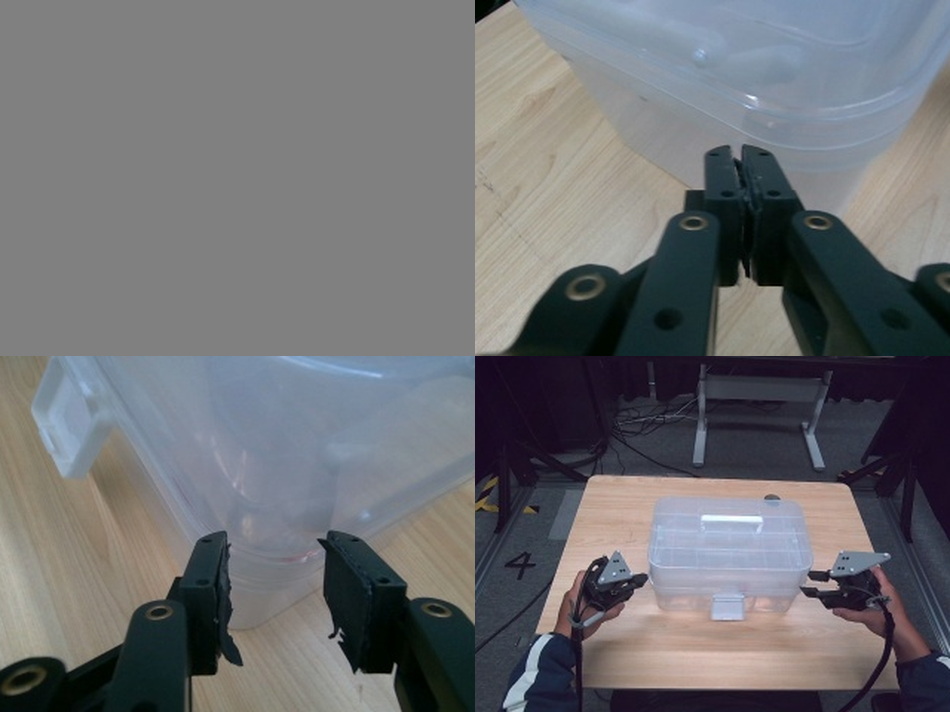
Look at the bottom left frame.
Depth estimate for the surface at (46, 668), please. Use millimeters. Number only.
58
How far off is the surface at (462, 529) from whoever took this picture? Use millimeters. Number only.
269
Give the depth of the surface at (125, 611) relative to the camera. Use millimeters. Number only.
206
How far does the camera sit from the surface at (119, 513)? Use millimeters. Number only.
240
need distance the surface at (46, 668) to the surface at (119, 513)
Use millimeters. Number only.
194
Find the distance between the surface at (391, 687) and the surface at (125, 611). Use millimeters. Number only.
174
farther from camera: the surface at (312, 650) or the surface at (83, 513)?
surface at (83, 513)
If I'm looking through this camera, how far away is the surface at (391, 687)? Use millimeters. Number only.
199
